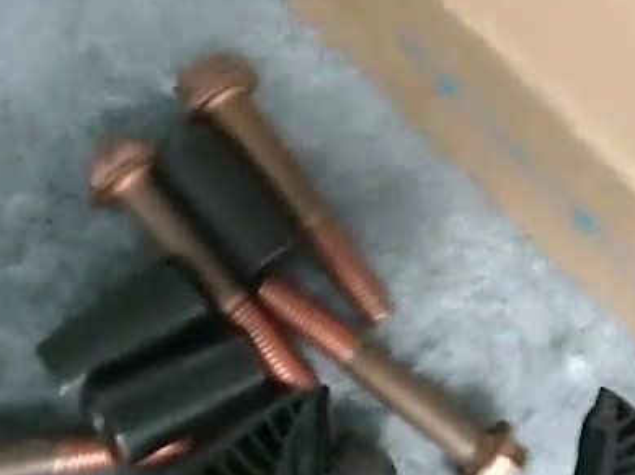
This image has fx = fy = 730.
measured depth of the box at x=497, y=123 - 159 mm
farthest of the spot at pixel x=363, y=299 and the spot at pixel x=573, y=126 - The spot at pixel x=363, y=299
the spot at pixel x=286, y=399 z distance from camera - 118 mm
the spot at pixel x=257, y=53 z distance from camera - 191 mm
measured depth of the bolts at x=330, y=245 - 173 mm
